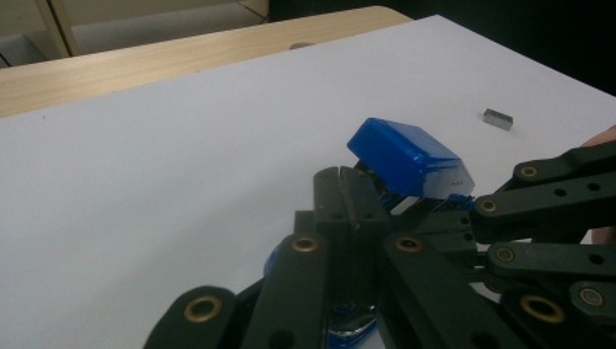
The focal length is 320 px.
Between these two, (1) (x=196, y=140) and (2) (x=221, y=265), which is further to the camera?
(1) (x=196, y=140)

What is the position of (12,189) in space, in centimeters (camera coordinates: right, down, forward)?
(-15.3, 0.8, 16.2)

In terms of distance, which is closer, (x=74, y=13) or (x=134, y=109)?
(x=134, y=109)

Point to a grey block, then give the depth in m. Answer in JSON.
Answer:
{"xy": [499, 118], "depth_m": 0.282}

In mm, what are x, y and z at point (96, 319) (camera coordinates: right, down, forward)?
(-87, 59, 129)

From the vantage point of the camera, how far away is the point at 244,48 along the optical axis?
351mm

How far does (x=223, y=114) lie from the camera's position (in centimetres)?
23.2

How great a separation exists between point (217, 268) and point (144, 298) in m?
0.03

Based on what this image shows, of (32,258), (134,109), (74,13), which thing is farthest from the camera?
(74,13)

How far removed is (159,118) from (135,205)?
7.5cm

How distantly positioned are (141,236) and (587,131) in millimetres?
397

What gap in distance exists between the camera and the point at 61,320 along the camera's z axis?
0.13 metres

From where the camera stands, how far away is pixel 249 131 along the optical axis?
22.4 centimetres

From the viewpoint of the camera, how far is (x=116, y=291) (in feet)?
0.45

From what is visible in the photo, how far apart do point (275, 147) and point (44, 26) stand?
126.9cm

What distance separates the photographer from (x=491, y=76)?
14.12 inches

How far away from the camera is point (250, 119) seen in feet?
0.76

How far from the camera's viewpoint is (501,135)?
278 millimetres

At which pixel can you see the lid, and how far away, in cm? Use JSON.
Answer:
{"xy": [408, 156], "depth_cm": 9.5}
